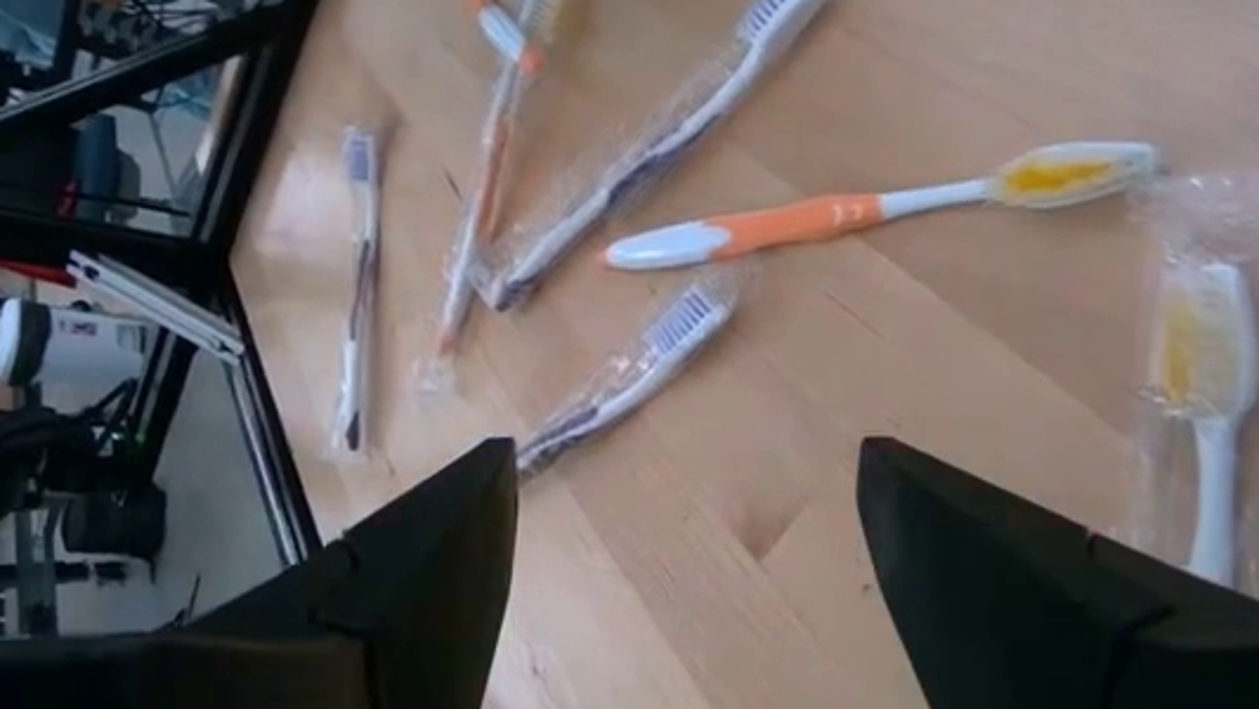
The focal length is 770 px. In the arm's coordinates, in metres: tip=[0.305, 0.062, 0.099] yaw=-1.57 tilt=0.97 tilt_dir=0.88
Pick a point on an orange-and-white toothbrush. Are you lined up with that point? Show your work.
Orange-and-white toothbrush: pixel (1066, 173)
Where the gripper would land, going straight down: (1014, 482)
Gap right in the image: about 0.023 m
Gap up in the image: about 0.067 m
Image right, in the arm's axes = (cos(yaw), sin(yaw)) = (cos(-1.57), sin(-1.57)) = (0.001, -1.000)
Image up, in the arm's axes = (-sin(yaw), cos(yaw)) = (1.000, 0.001)
Move = gap right * image right + gap up * image up = 0.023 * (0.001, -1.000) + 0.067 * (1.000, 0.001) = (0.067, -0.023) m
Target = tip + move = (0.305, 0.062) + (0.067, -0.023) = (0.372, 0.039) m
Length of the move = sqrt(0.067^2 + (-0.023)^2) = 0.071 m
Lined up (within 0.02 m)? 0.071 >= 0.02, so no
